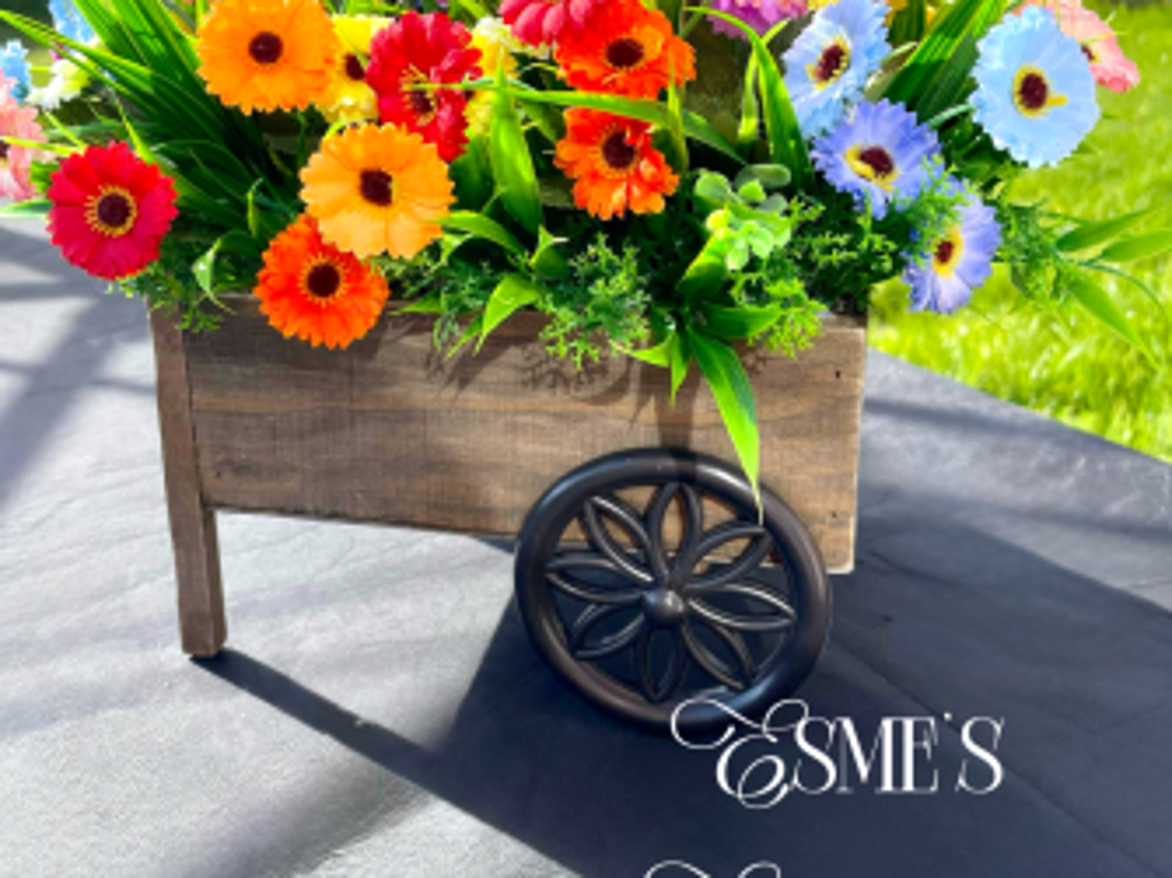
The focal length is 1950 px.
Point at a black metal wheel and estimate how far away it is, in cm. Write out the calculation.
Position in the image: (669, 589)
Edges: (523, 533), (820, 645)
Apparent size = √((820 − 523)² + (645 − 533)²) = 317 px
Actual size ≈ 13.2 cm
Depth = focal length × actual size ÷ apparent size = 1950 × 13.2 ÷ 317 = 81.2 cm
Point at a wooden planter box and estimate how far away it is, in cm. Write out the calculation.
Position in the image: (460, 432)
Edges: (166, 445), (858, 418)
Apparent size = √((858 − 166)² + (445 − 418)²) = 693 px
Actual size ≈ 28.9 cm
Depth = focal length × actual size ÷ apparent size = 1950 × 28.9 ÷ 693 = 81.3 cm
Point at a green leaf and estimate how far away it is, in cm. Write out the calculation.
Position in the image: (729, 397)
Edges: (694, 330), (753, 487)
Apparent size = √((753 − 694)² + (487 − 330)²) = 168 px
Actual size ≈ 6.3 cm
Depth = focal length × actual size ÷ apparent size = 1950 × 6.3 ÷ 168 = 73.1 cm
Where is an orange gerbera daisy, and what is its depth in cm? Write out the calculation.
Position in the image: (379, 190)
Edges: (302, 173), (449, 208)
Apparent size = √((449 − 302)² + (208 − 173)²) = 151 px
Actual size ≈ 5.6 cm
Depth = focal length × actual size ÷ apparent size = 1950 × 5.6 ÷ 151 = 72.3 cm
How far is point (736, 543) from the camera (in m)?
0.805
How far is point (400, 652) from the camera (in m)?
0.896
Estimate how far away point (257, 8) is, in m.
0.733
